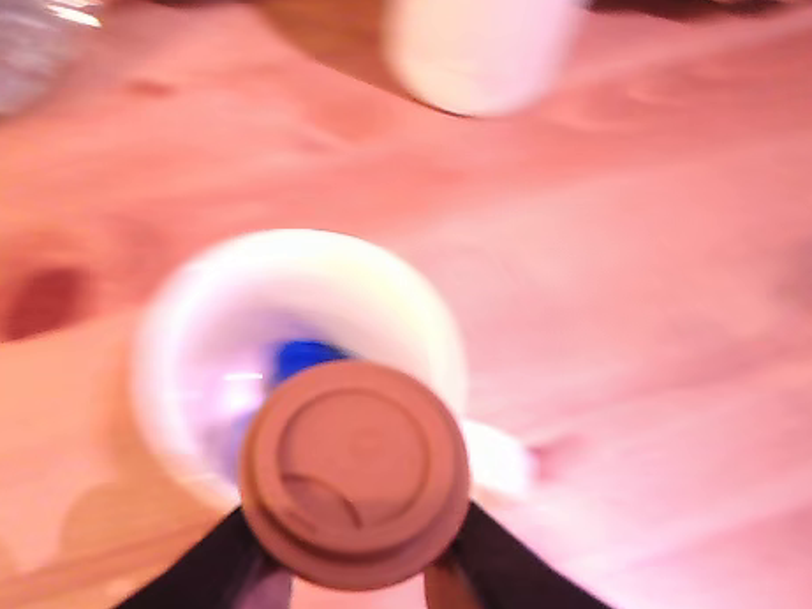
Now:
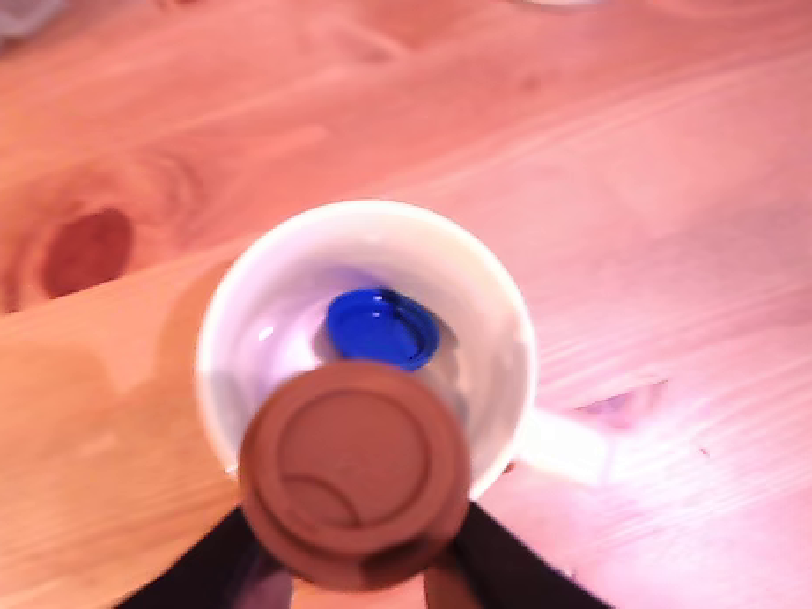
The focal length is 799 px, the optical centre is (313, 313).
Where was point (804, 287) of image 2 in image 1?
[693, 354]
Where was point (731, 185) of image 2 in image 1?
[627, 266]
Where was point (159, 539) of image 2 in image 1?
[94, 579]
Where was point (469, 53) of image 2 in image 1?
[402, 148]
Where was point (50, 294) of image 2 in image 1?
[7, 339]
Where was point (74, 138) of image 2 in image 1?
[42, 201]
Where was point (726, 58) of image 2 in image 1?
[618, 163]
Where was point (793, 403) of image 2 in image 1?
[690, 456]
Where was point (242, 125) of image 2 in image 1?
[199, 198]
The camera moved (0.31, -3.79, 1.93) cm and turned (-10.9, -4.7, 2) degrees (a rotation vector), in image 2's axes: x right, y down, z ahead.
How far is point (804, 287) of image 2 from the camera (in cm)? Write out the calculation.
Match in image 1: (693, 354)
Lens distortion: small
With the camera's turn undone = (693, 354) rotated by (10.9, 4.7, -2) degrees = (780, 184)
Disparity in y = 184 − 287 = -103 px
Pixels from centre = 184 − 313 = -129 px
Depth = (focal length × move down − pixels from centre × move ahead) ÷ disparity = (799 × (-3.79) − (-129) × 1.93) ÷ (-103) = (-3028.21 − (-248.97)) ÷ (-103) = -2779.24 ÷ (-103) = 27.0 cm
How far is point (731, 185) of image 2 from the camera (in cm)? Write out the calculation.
Match in image 1: (627, 266)
Lens distortion: small
With the camera's turn undone = (627, 266) rotated by (10.9, 4.7, -2) degrees = (712, 92)
Disparity in y = 92 − 185 = -93 px
Pixels from centre = 92 − 313 = -221 px
Depth = (focal length × move down − pixels from centre × move ahead) ÷ disparity = (799 × (-3.79) − (-221) × 1.93) ÷ (-93) = (-3028.21 − (-426.53)) ÷ (-93) = -2601.68 ÷ (-93) = 28.0 cm
